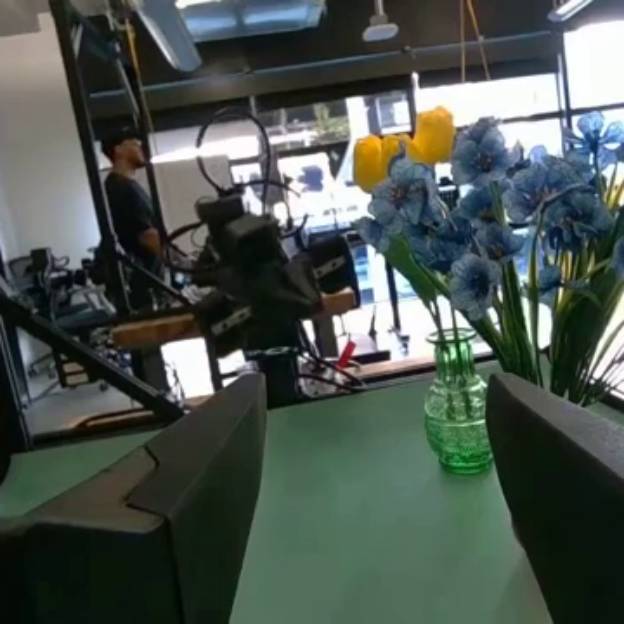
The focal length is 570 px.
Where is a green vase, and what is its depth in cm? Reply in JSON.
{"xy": [453, 401], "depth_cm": 52.7}
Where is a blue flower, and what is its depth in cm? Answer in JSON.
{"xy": [475, 271], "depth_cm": 27.8}
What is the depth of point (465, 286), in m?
0.277
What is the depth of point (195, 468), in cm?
6.8
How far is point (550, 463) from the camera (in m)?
0.082
